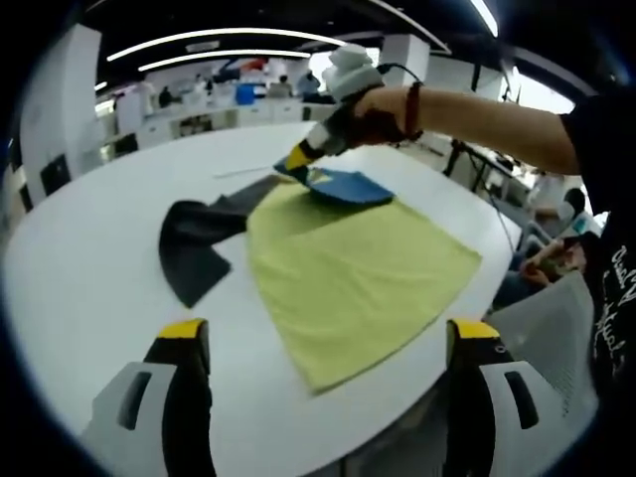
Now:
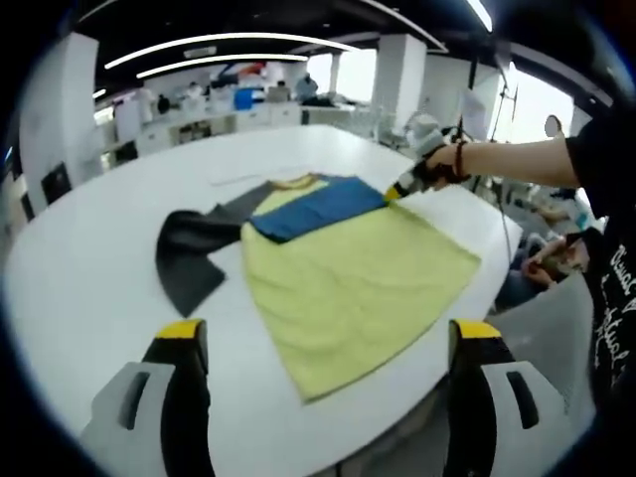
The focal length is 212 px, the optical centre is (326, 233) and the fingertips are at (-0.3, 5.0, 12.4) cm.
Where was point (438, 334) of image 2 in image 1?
[439, 330]
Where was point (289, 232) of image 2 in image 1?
[294, 224]
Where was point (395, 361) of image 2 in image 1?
[399, 354]
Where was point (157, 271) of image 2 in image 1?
[160, 261]
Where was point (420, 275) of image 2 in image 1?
[423, 271]
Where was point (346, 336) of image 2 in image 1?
[351, 328]
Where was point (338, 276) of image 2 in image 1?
[342, 269]
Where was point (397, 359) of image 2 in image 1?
[401, 352]
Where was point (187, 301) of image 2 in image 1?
[191, 292]
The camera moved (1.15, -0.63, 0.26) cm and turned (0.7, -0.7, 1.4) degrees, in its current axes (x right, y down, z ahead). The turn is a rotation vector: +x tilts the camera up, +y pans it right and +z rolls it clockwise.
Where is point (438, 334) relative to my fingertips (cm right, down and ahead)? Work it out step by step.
Match in image 1: (439, 330)
Lens distortion: too large to triangulate
Depth ≈ 21.5 cm
Right of the camera ≈ 14.1 cm
Down from the camera ≈ 12.7 cm
From the fingertips = (right, down, depth) − fingertips = (14.1, 12.7, 21.5) − (-0.3, 5.0, 12.4) = (14.4, 7.7, 9.1) cm
Between the fingers? no
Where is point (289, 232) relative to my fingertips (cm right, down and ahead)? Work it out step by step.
Match in image 1: (294, 224)
Lens distortion: small
Without the rotation = (294, 224) rotated by (-0.7, 0.7, -1.4) degrees = (296, 227)
Parallax in x = 296 − 289 = 7 px, too small to triangulate
Depth ≈ 34.0 cm
Right of the camera = (x − centre x) × depth ÷ focal length = (289 − 326) × 34.0 ÷ 212 = -5.9 cm
Down from the camera = (y − centre y) × depth ÷ focal length = (232 − 233) × 34.0 ÷ 212 = -0.2 cm
From the fingertips = (right, down, depth) − fingertips = (-5.9, -0.2, 34.0) − (-0.3, 5.0, 12.4) = (-5.6, -5.2, 21.6) cm
Between the fingers? no
